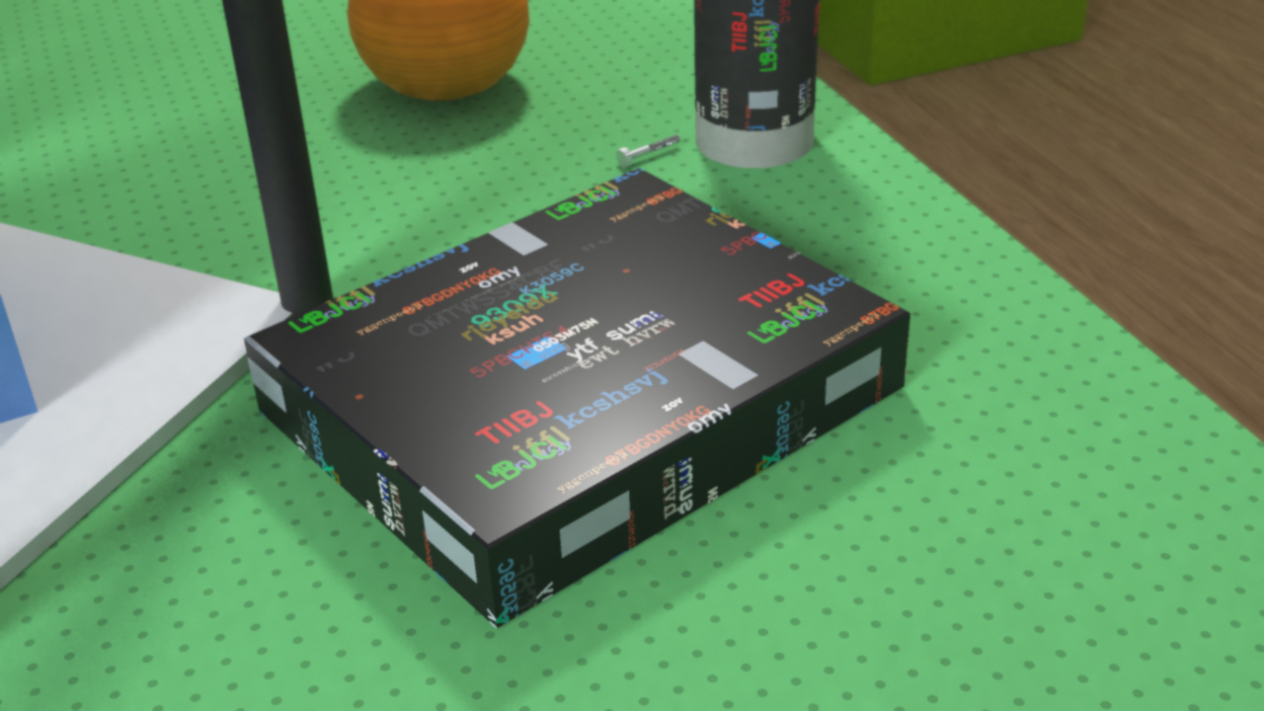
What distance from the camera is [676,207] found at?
488 millimetres

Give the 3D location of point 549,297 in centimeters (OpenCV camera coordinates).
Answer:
(-2.4, -1.7, 44.8)

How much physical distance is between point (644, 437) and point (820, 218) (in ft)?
0.555

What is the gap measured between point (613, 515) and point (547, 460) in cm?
2.2

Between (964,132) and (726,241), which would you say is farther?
(964,132)

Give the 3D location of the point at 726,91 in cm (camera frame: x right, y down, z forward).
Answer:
(3.4, -9.5, 55.1)

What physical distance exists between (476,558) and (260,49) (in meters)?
0.164

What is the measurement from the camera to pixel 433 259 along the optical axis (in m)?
0.467

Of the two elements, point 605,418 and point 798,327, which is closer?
point 605,418

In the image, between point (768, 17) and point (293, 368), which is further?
point (768, 17)

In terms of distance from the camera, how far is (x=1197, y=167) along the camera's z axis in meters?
1.819

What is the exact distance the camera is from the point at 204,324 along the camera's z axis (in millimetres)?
482

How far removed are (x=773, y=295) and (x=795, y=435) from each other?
4.4cm

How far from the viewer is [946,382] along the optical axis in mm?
454

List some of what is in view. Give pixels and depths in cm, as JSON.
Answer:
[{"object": "bolt", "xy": [629, 156], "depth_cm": 56.5}]

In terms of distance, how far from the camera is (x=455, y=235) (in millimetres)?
533

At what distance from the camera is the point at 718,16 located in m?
0.537

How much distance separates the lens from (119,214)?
0.553 metres
